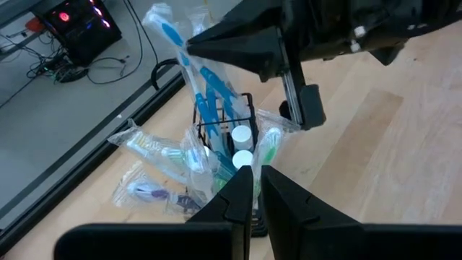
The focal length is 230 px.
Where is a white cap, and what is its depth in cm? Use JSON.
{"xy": [241, 133], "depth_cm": 25.8}
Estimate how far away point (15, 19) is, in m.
1.833
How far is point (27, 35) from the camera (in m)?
2.082
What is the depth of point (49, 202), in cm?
35.9
